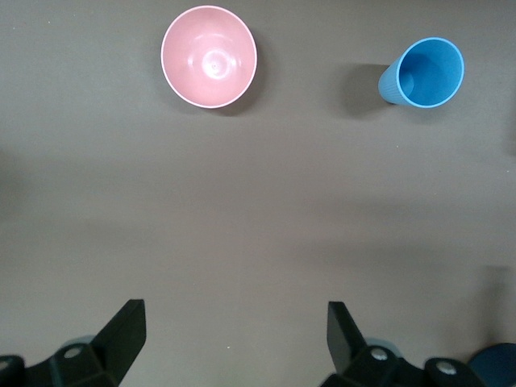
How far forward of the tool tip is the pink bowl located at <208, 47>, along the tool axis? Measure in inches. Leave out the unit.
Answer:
13.3
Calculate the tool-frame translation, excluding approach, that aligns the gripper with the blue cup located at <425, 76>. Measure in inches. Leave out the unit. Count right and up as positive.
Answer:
[10.0, 7.7]
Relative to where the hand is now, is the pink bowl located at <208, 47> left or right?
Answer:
left
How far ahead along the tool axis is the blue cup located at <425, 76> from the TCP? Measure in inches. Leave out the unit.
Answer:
12.1
